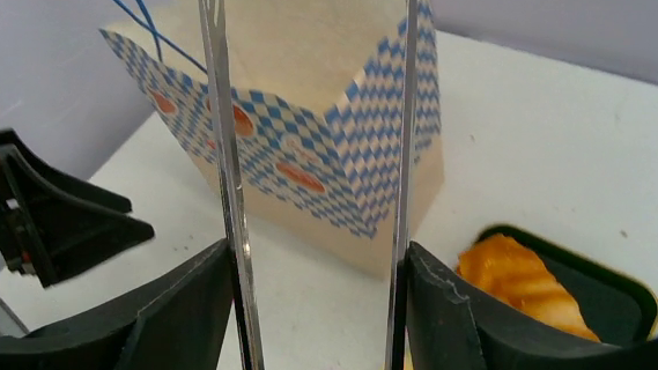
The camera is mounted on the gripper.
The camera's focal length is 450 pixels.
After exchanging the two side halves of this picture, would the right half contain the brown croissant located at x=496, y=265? no
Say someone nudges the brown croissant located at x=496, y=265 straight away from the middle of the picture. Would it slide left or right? right
